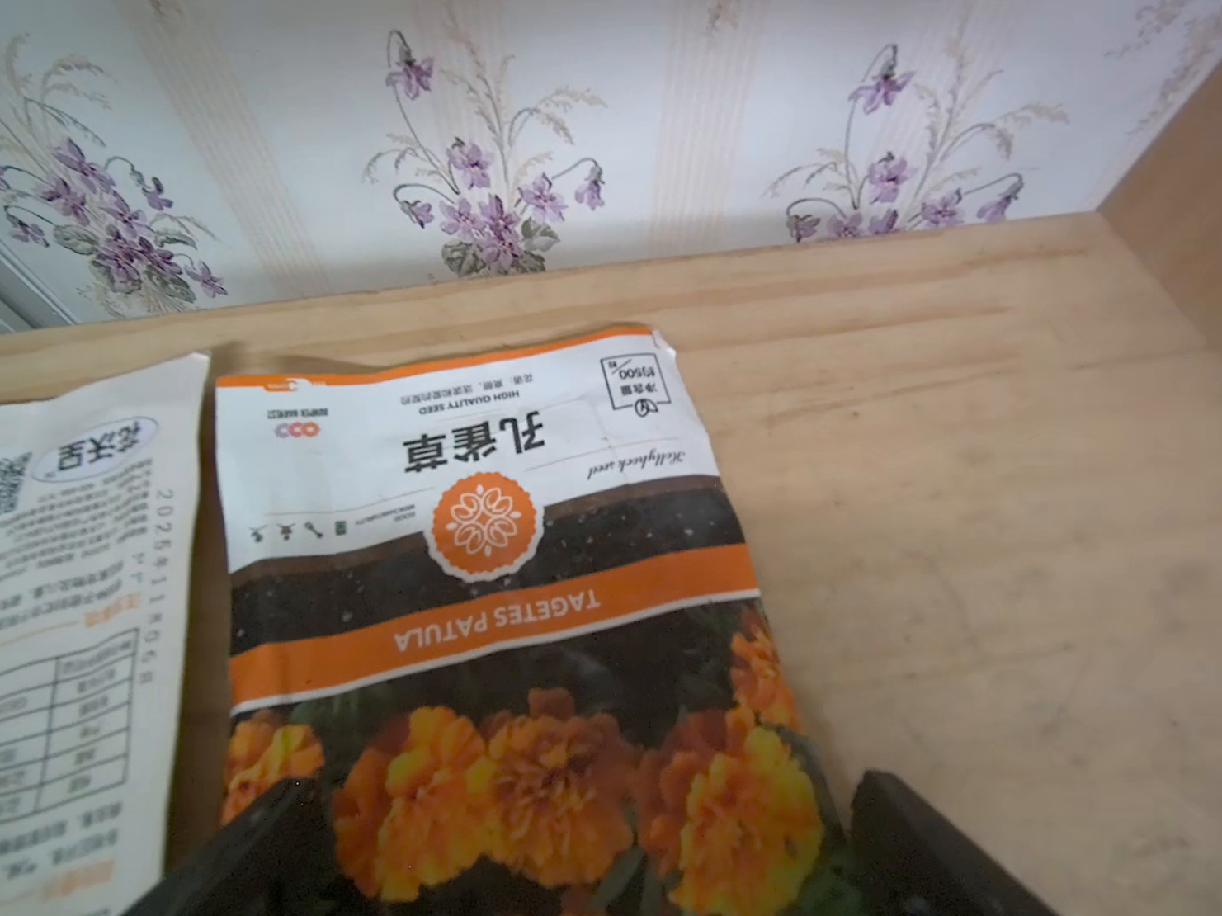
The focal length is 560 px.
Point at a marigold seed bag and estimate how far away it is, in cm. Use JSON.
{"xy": [493, 531], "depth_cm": 11.4}
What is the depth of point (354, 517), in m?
0.12
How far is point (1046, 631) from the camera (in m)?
0.11
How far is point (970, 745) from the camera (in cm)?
10.2
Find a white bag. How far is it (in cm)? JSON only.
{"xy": [5, 600], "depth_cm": 11.0}
